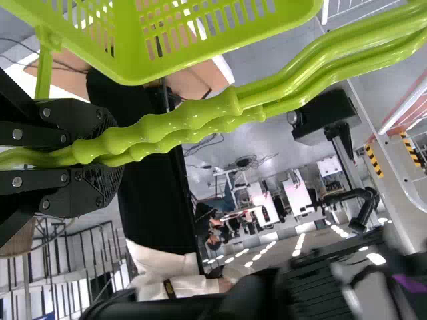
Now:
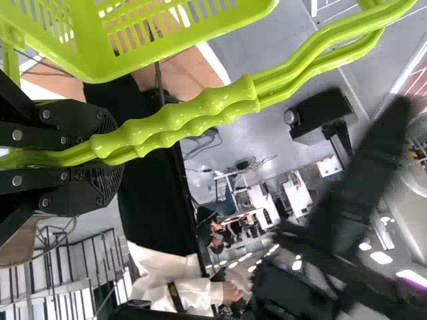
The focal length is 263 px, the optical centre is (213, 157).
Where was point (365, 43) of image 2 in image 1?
moved
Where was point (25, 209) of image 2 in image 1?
on the gripper
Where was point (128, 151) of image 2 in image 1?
moved
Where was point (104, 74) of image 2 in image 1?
moved
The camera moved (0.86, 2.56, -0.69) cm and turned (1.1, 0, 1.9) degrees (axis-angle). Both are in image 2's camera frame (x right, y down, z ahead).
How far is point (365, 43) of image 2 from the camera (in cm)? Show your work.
Match in image 1: it moved, so can't triangulate
Depth by eye ≈ 13.4 cm
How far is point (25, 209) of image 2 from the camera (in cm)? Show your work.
Match in image 1: it moves with the camera, so can't triangulate
Depth by eye ≈ 15.0 cm
